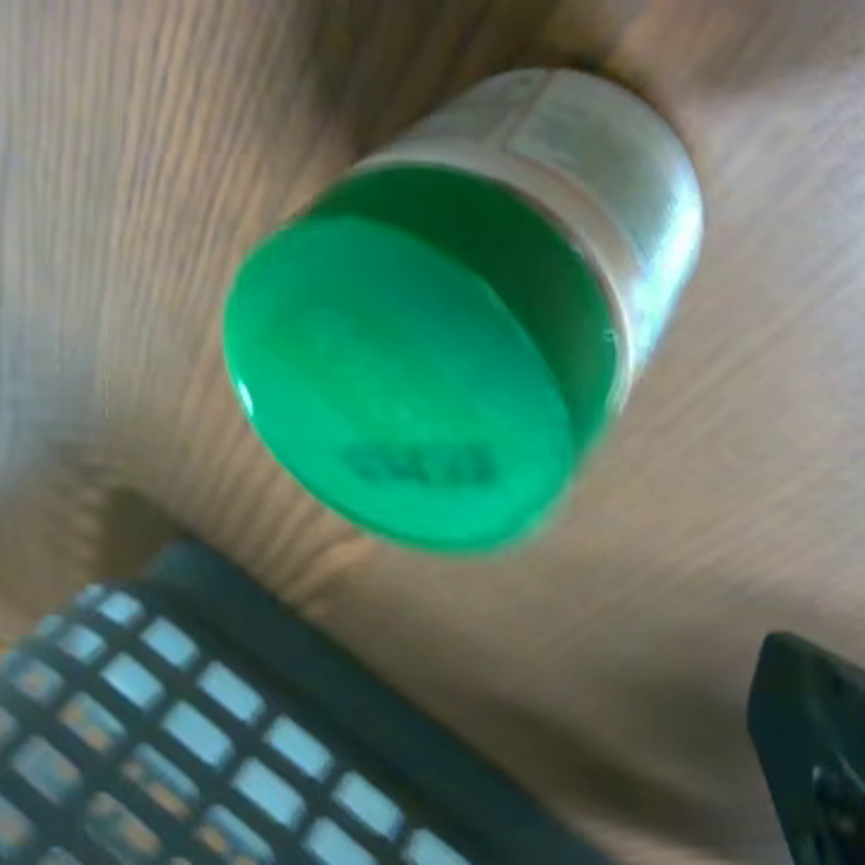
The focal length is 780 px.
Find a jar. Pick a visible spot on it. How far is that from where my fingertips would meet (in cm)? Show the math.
Where the fingertips would meet: at (344, 715), depth ≈ 9.5 cm
Jar: at (452, 303), depth ≈ 11.1 cm
Ahead = object depth - fingertip depth = 11.1 - 9.5 = 1.6 cm
Right of the fingertips ≈ 1.5 cm
Down from the fingertips ≈ -5.3 cm
Distance = √(ahead² + right² + down²) = √(1.6² + 1.5² + (-5.3)²) = 5.7 cm
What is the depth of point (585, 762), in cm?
31.0
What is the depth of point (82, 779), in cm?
28.4
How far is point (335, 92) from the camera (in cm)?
19.8
